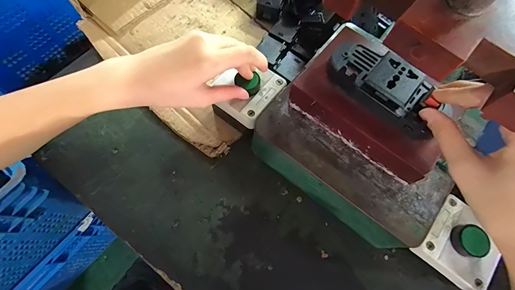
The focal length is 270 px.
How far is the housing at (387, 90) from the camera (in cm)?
23.6
